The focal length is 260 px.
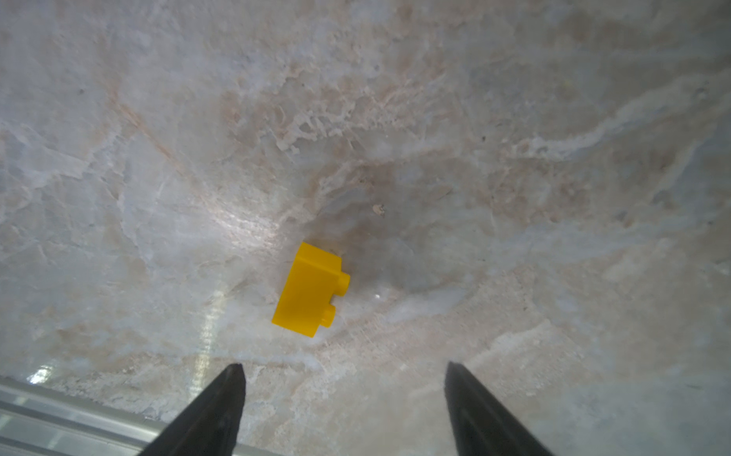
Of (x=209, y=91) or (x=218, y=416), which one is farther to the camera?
(x=209, y=91)

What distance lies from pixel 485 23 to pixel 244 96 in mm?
88

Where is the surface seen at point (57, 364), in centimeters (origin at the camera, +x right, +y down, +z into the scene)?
(-16.5, 6.9, 12.8)

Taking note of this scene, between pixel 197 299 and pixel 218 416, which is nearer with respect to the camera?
pixel 218 416

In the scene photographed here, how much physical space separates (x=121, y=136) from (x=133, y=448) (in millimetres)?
174

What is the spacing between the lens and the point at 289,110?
0.098 m

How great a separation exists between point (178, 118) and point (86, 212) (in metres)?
0.060

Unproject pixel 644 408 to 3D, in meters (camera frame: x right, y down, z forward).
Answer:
(0.148, 0.090, 0.152)

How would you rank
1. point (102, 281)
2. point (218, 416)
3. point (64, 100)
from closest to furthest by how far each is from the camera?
point (218, 416), point (64, 100), point (102, 281)

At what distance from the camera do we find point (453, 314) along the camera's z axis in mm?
129

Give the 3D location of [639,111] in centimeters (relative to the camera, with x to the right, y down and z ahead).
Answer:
(10.0, -4.0, 10.5)

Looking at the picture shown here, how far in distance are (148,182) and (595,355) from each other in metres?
0.221

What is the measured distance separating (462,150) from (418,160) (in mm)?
17

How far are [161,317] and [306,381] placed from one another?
0.258ft

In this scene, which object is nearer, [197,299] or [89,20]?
[89,20]

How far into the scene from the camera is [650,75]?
0.332ft

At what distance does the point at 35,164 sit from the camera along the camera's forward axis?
98mm

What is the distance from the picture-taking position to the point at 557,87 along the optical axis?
3.96 inches

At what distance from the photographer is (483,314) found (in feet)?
0.424

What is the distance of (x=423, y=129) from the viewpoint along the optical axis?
0.102 meters

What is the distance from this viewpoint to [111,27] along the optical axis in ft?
0.283

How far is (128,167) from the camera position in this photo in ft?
0.330

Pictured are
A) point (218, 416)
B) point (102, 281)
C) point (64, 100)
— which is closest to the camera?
point (218, 416)
